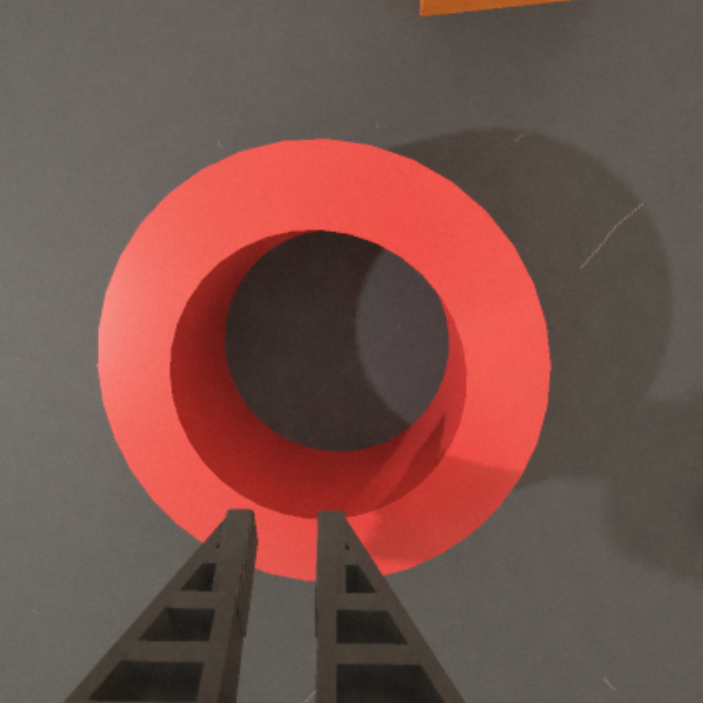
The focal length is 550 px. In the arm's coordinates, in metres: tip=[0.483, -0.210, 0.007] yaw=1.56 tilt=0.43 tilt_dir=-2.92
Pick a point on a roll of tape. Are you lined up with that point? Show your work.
Roll of tape: at (270, 473)
Going straight down, the gripper lands at: (325, 421)
Error right in the picture ≈ -0.013 m
Error up in the picture ≈ -0.007 m
Picture right, in the arm's axes = (cos(yaw), sin(yaw)) = (cos(1.56), sin(1.56)) = (0.011, 1.000)
Picture up, in the arm's axes = (-sin(yaw), cos(yaw)) = (-1.000, 0.011)
Move = error right * picture right + error up * picture up = -0.013 * (0.011, 1.000) + (-0.007) * (-1.000, 0.011) = (0.007, -0.013) m
Goal = tip + move = (0.483, -0.210) + (0.007, -0.013) = (0.490, -0.223) m
Length of the move = sqrt(0.007^2 + (-0.013)^2) = 0.015 m
Lined up (within 0.02 m)? 0.015 < 0.02, so yes
